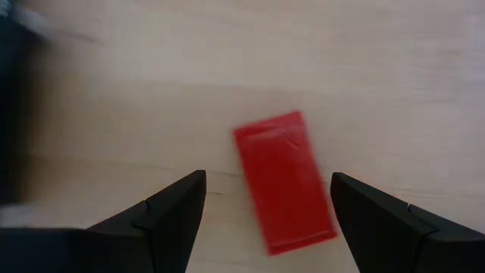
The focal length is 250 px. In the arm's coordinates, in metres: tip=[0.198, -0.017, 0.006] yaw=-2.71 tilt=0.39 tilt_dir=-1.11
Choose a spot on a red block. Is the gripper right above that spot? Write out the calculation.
Red block: pixel (283, 178)
Going straight down, the gripper lands at: (265, 177)
Offset right in the image ≈ 0.009 m
Offset up in the image ≈ 0.000 m
Image right, in the arm's axes = (cos(yaw), sin(yaw)) = (cos(-2.71), sin(-2.71)) = (-0.908, -0.418)
Image up, in the arm's axes = (-sin(yaw), cos(yaw)) = (0.418, -0.908)
Move = offset right × image right + offset up × image up = 0.009 × (-0.908, -0.418) + 0.000 × (0.418, -0.908) = (-0.008, -0.004) m
Goal = tip + move = (0.198, -0.017) + (-0.008, -0.004) = (0.190, -0.021) m
Length of the move = √((-0.008)² + (-0.004)²) = 0.009 m
Lined up (within 0.02 m)? 0.009 < 0.02, so yes
